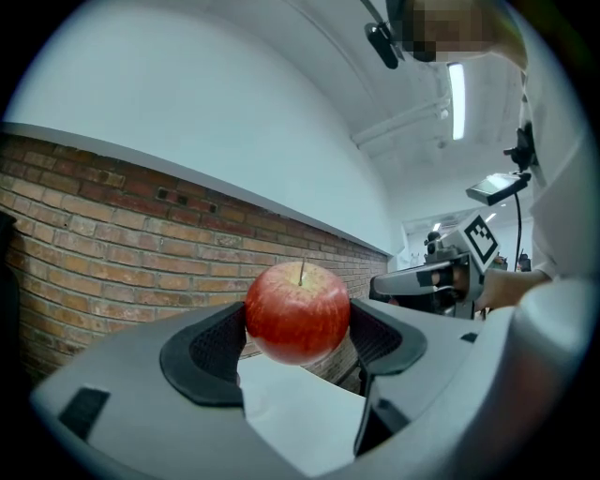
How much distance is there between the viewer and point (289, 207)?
1.973 ft

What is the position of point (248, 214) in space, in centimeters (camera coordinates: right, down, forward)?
(-22.2, -10.5, 60.6)

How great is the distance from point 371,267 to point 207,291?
73.91 inches

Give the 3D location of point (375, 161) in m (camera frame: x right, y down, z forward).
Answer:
(1.498, -1.488, 2.373)

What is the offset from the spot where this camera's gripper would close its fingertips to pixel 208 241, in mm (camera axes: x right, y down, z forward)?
(-340, -40, 361)

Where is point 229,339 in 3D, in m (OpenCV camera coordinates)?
(-0.037, 0.055, 0.061)

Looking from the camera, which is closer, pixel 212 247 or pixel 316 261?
pixel 212 247

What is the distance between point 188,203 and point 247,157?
274 mm

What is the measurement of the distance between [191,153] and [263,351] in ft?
1.669

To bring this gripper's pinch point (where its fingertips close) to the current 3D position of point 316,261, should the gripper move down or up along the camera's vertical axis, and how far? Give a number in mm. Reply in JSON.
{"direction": "down", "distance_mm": 98}

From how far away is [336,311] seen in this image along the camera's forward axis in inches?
2.83

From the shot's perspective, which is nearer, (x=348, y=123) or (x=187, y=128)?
(x=187, y=128)

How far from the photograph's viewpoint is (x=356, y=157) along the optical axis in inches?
60.76

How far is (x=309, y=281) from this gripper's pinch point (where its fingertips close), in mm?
42

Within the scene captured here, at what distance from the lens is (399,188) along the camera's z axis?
272.3cm

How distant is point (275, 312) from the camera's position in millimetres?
67

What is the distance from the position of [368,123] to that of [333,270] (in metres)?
2.151

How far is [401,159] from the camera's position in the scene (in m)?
2.237

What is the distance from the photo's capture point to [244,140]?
1.525 feet

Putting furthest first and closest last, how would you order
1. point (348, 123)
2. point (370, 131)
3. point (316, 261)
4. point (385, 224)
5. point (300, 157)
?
1. point (385, 224)
2. point (348, 123)
3. point (370, 131)
4. point (316, 261)
5. point (300, 157)

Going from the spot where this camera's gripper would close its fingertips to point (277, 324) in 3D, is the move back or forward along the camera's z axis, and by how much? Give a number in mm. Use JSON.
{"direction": "back", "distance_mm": 45}

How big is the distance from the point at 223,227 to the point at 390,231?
2876 millimetres

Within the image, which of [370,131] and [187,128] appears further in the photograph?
[370,131]

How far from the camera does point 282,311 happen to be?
0.218 ft

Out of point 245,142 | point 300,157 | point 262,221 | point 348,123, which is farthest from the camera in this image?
point 348,123

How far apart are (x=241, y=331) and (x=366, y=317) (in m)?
0.072

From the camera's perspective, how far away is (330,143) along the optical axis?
103.8 cm
